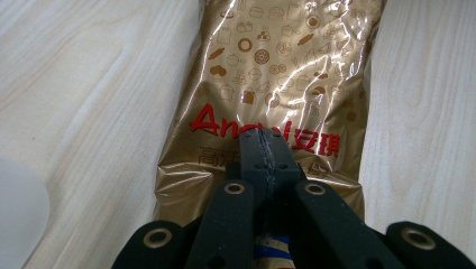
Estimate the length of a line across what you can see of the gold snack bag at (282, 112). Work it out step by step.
Real size ≈ 7.6 cm
Endpoints: (179, 102), (366, 120)
Size in pixels = sqrt((366 - 179)^2 + (120 - 102)^2) = 188 px
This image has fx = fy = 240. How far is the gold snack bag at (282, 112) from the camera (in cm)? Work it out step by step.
Depth = focal length * real size / size in pixels = 240 * 7.6 / 188 = 9.7 cm
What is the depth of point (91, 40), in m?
0.134
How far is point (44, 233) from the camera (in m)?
0.102
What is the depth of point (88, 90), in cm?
12.4
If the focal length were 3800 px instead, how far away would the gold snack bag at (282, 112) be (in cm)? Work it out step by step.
Depth = focal length * real size / size in pixels = 3800 * 7.6 / 188 = 153.6 cm
